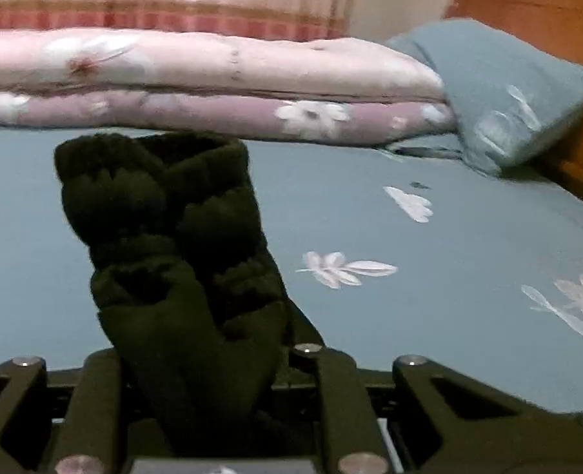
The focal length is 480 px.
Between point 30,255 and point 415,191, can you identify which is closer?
point 30,255

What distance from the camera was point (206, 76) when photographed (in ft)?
3.25

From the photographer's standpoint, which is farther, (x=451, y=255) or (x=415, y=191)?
(x=415, y=191)

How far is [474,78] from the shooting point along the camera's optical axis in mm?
1095

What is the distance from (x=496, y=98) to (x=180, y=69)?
736 mm

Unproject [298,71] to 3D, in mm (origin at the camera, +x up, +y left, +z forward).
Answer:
(372, -23, 1046)

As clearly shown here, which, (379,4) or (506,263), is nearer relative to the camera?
(506,263)

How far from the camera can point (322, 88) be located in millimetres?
1073

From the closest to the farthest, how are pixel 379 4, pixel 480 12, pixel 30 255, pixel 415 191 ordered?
pixel 30 255 → pixel 415 191 → pixel 480 12 → pixel 379 4

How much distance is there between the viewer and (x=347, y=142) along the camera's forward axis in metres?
1.09

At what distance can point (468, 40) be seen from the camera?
1.20 metres

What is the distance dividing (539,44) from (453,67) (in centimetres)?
33.7

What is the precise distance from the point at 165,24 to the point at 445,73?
65.44 inches

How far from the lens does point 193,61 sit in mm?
976

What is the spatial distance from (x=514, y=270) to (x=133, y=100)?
818 millimetres

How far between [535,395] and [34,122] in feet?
3.39

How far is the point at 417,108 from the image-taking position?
44.49 inches

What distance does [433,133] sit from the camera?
1.14 metres

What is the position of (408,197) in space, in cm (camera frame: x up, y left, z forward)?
(7.0, -21.4, 85.5)

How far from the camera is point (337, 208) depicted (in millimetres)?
766

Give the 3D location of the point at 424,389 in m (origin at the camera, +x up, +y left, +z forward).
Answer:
(-0.031, -0.027, 0.091)

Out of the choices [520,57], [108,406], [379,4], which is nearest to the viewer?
[108,406]

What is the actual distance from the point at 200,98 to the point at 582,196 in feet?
3.05
